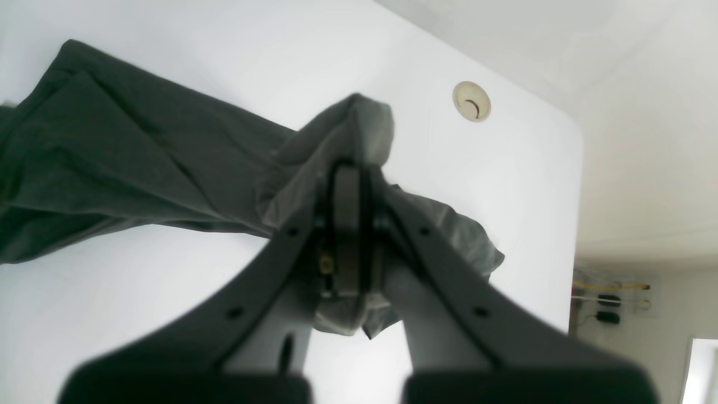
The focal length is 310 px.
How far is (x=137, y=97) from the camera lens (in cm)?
32.8

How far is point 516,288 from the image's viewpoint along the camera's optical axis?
17.39 inches

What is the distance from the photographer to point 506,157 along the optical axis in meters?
0.500

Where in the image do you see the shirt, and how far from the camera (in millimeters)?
[113, 163], 297 millimeters

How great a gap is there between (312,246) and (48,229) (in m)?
0.323

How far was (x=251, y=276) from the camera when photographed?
0.226 ft

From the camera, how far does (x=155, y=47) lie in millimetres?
353

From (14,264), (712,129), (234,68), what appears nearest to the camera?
(14,264)

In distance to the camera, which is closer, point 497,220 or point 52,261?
point 52,261

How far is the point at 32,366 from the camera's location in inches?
9.93

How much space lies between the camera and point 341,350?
1.118 ft

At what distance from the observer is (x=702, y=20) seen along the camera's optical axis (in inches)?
15.87

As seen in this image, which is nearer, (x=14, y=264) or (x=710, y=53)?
(x=14, y=264)

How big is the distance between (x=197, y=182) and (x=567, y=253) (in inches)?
21.40

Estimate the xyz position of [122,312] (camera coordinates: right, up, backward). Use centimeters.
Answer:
(-22.1, -10.3, -28.4)

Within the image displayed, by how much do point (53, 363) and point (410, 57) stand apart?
551 mm

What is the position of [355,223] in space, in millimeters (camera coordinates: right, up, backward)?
(-1, -6, -94)

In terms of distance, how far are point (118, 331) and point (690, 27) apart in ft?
2.561
